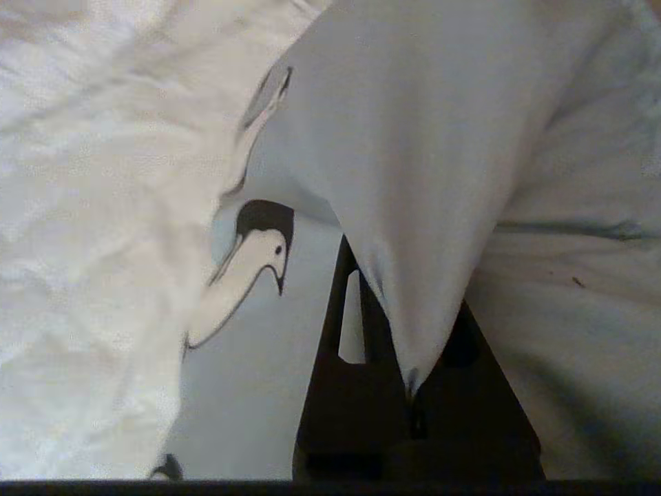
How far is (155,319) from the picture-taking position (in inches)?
23.86

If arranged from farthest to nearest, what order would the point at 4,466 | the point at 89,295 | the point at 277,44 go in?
the point at 277,44
the point at 89,295
the point at 4,466

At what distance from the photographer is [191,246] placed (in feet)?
2.116

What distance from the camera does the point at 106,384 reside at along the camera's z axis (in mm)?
585

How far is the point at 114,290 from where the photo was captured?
66.0cm

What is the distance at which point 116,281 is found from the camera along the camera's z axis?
0.668 metres

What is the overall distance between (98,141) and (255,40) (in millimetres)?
346

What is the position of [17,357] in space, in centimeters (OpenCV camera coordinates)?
(-45.2, 15.9, 67.1)

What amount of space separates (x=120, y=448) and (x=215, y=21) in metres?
0.665

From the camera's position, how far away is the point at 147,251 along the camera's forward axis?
0.673 metres

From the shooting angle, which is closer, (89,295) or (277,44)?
(89,295)

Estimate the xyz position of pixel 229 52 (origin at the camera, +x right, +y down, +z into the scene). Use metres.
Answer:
(-0.180, -0.352, 0.817)

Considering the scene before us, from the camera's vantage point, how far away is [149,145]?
793mm

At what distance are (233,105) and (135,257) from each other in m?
0.292

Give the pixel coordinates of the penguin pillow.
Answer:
(465,138)

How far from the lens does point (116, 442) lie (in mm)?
538

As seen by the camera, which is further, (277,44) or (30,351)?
(277,44)

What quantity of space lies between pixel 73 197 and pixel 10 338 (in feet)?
0.828
